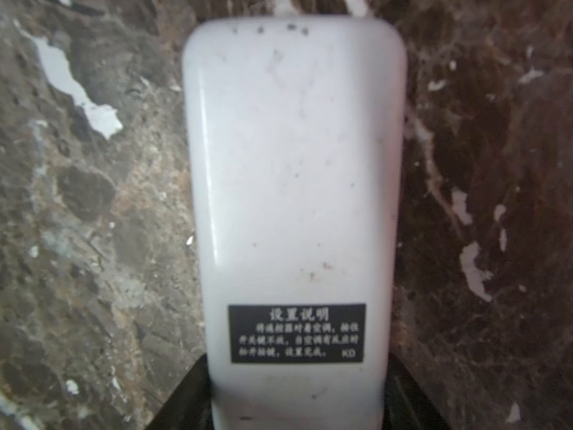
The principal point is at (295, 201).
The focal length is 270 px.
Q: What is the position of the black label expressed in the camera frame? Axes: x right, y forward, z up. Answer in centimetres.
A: (0.1, 7.1, -2.9)
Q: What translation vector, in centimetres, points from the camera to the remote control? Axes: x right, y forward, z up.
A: (0.0, 6.4, 0.9)
